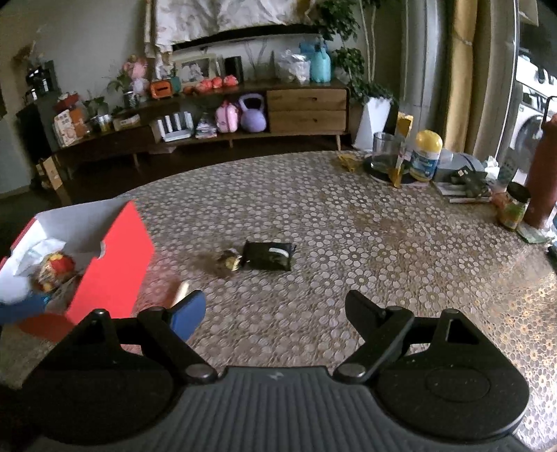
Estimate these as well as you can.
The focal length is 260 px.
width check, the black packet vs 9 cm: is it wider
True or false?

false

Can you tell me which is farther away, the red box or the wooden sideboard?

the wooden sideboard

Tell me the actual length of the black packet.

approx. 7.1 cm

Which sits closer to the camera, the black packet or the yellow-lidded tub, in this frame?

the black packet

